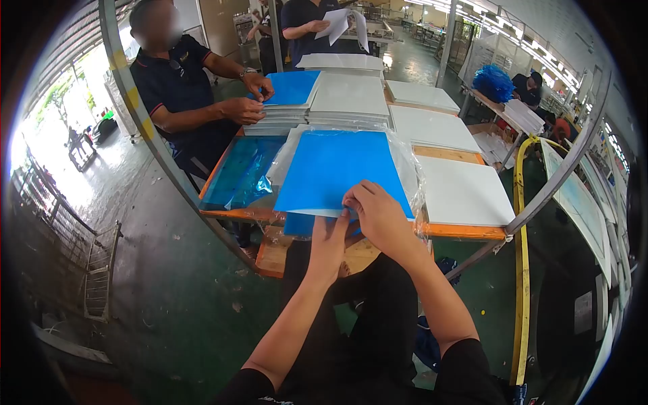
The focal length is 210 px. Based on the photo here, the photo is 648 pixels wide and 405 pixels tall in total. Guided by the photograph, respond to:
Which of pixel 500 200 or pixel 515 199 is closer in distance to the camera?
pixel 500 200

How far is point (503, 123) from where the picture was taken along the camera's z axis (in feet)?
6.44

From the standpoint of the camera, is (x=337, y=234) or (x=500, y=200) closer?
(x=337, y=234)

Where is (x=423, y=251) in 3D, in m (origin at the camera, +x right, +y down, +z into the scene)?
(0.146, 0.066, 0.287)

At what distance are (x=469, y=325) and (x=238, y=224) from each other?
3.313 feet

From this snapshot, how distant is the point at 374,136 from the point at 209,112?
521 millimetres

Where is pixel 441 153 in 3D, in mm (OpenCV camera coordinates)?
(407, -197, 639)

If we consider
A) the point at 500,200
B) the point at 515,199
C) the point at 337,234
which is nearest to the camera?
the point at 337,234

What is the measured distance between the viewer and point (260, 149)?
25.93 inches

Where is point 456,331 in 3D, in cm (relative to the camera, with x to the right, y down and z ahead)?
(22.9, 21.7, 26.4)

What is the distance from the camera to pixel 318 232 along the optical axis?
346 mm

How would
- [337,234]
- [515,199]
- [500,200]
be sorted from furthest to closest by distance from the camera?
[515,199] > [500,200] > [337,234]

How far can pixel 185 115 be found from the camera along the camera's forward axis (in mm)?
513

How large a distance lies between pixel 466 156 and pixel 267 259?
105.9cm

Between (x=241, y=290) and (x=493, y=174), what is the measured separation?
1364mm

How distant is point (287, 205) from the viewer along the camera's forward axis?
35.0cm

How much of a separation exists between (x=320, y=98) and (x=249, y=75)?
0.80 metres

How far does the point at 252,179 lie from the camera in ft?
1.90

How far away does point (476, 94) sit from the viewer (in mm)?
1278

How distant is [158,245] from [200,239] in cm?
40.1

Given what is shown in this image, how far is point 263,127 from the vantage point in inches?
26.77

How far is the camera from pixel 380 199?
0.30m
